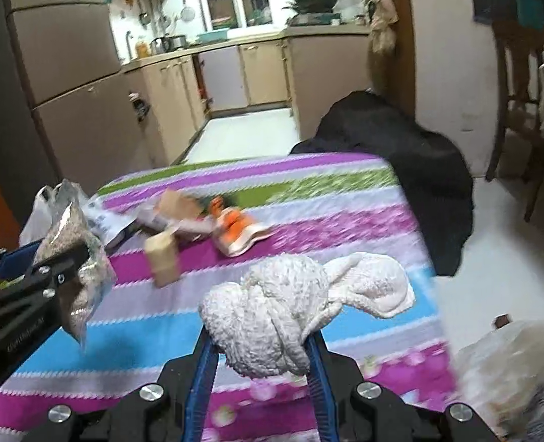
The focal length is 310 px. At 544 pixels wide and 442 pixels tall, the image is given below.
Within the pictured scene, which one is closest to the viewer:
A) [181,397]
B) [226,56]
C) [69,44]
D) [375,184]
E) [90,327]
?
[181,397]

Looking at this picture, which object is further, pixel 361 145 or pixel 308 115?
pixel 308 115

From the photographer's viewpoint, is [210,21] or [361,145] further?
[210,21]

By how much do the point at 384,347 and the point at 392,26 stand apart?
151.3 centimetres

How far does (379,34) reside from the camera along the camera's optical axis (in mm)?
1237

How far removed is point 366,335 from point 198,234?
231 mm

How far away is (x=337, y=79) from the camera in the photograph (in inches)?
60.90

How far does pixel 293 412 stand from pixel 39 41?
1130 mm

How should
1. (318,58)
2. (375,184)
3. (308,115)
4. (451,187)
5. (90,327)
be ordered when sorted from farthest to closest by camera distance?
(308,115), (318,58), (451,187), (375,184), (90,327)

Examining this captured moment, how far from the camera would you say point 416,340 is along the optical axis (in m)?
0.226

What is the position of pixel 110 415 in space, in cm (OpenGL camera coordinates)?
(-4.4, -5.1, -6.3)

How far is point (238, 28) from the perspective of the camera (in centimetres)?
305.3

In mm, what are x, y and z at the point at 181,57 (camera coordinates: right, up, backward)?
(-699, 1322, -2159)

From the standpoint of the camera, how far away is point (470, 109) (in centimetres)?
130.8

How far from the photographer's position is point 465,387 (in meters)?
0.179

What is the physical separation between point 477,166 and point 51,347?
1.925 metres

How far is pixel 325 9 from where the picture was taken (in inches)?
71.56

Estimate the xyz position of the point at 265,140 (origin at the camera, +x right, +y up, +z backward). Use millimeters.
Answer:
(-49, 616, -2314)

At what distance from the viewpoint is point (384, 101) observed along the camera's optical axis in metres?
1.392

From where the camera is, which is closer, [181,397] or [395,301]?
[181,397]

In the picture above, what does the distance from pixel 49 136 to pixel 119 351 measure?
844 millimetres

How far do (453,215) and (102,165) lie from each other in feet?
4.533

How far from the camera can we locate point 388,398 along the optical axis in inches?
2.67
